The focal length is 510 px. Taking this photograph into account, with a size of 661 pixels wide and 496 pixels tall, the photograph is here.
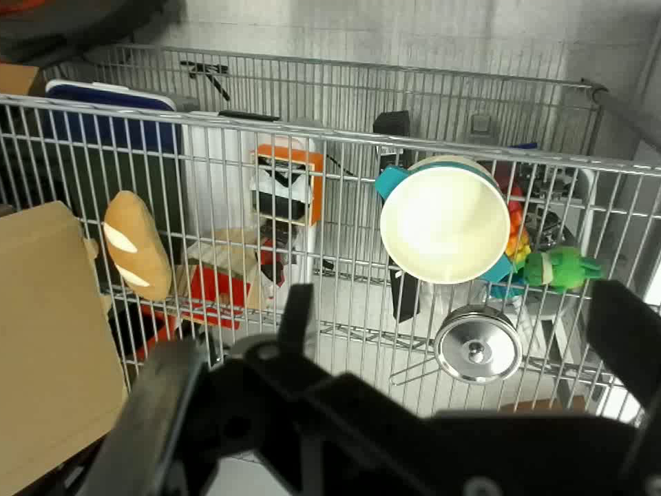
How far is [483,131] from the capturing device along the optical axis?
3.842 feet

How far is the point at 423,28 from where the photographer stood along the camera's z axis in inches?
45.54

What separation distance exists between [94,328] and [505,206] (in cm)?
60.3

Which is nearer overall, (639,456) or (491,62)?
(639,456)

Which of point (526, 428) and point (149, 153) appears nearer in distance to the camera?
point (526, 428)

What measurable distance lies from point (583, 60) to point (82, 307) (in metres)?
1.097

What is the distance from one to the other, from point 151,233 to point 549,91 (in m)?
0.933

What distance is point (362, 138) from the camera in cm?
55.1

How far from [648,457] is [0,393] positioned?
77.2 centimetres

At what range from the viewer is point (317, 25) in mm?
1219

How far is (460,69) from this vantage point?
1171 millimetres

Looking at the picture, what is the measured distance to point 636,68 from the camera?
3.510 ft

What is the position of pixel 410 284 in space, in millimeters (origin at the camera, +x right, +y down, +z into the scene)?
(193, 87, 1208)

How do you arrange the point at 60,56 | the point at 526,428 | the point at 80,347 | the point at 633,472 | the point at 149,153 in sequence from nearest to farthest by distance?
1. the point at 633,472
2. the point at 526,428
3. the point at 149,153
4. the point at 80,347
5. the point at 60,56

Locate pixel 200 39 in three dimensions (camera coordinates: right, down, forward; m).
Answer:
(-0.327, -0.527, 1.304)

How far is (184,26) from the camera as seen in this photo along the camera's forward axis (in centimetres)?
130.0

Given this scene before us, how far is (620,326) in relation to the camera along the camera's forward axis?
137 mm

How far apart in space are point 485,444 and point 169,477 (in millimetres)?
52

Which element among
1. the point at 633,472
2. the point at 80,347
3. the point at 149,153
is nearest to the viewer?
the point at 633,472

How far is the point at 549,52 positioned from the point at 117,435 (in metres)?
1.236

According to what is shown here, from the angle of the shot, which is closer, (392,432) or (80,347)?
(392,432)

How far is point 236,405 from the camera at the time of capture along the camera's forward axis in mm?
115

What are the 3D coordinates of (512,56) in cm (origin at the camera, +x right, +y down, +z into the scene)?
(41.5, -43.6, 112.8)
